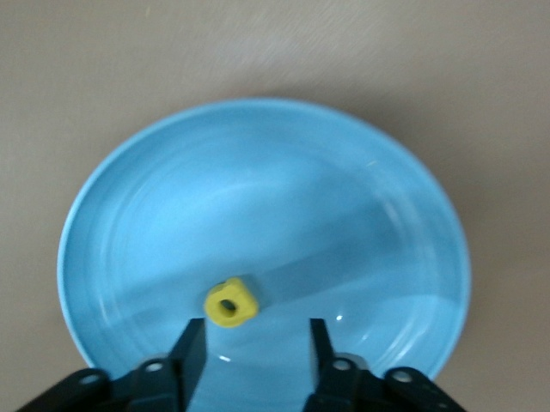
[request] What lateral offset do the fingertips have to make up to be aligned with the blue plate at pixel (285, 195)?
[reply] Right by 1.4 cm
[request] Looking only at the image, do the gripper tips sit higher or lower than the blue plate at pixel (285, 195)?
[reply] Lower
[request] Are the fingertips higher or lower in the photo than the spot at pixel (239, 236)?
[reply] Lower
